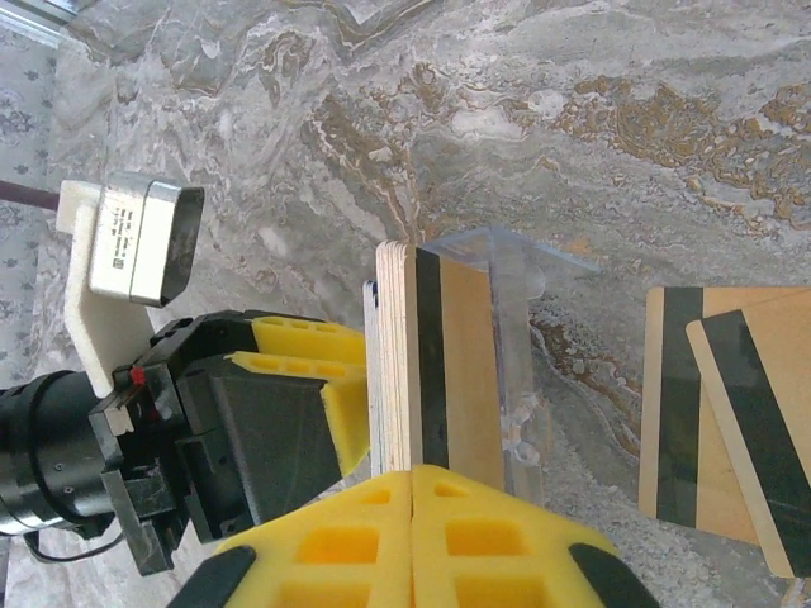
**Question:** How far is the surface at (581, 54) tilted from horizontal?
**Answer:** Around 0°

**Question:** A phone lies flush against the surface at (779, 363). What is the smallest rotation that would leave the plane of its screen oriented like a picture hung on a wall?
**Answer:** Around 89°

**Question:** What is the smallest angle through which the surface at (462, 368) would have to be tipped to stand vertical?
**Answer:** Around 0°

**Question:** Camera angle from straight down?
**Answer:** Around 37°

